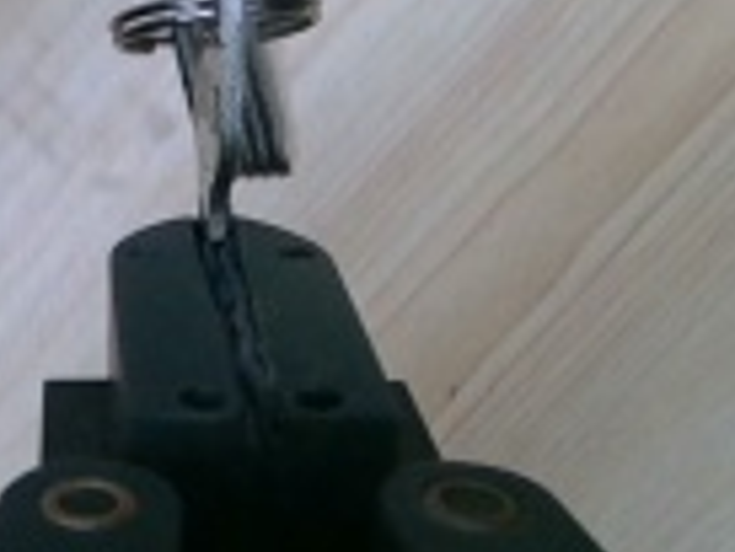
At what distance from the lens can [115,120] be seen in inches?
9.51

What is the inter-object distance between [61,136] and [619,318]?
119 mm

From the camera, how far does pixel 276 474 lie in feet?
0.263

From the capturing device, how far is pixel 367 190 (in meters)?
0.245

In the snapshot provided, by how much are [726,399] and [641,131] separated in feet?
0.181

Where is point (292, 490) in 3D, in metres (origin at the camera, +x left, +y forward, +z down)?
(0.005, 0.080, 0.015)

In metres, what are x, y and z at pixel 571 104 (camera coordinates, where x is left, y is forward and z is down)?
(-0.039, 0.248, -0.035)

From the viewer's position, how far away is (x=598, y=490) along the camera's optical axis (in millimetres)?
250

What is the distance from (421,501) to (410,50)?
0.180 metres

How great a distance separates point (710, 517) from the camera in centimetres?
25.1

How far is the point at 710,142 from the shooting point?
250 millimetres

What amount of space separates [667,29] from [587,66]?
1.7cm

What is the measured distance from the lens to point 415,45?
246 millimetres

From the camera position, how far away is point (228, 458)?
0.080 m

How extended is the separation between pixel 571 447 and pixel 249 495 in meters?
0.177

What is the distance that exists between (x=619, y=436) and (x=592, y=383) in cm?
1.2

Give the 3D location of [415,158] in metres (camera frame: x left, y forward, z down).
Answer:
(-0.009, 0.246, -0.024)

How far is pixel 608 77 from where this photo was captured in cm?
24.8
